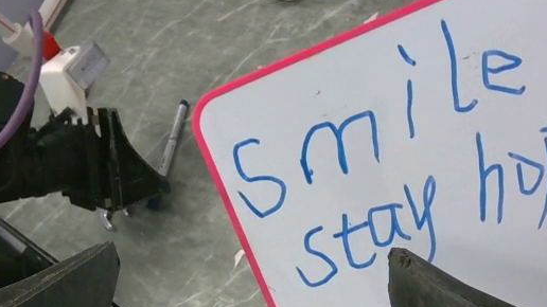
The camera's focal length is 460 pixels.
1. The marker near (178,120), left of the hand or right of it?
left
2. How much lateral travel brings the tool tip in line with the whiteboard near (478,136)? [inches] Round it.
right by 6
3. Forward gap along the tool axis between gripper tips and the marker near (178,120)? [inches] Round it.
14
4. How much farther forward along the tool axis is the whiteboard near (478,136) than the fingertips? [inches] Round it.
6
